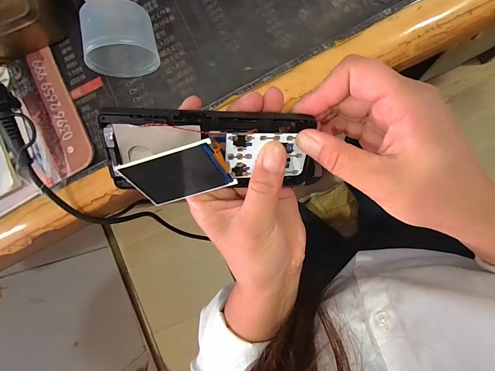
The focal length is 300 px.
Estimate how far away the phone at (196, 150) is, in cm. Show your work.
Edges: (110, 164), (320, 166)
Physical size across the line of sight: about 13.2 cm
Size in pixels = sqrt((320 - 110)^2 + (166 - 164)^2) = 210 px
Depth = focal length * physical size / size in pixels = 300 * 13.2 / 210 = 18.9 cm
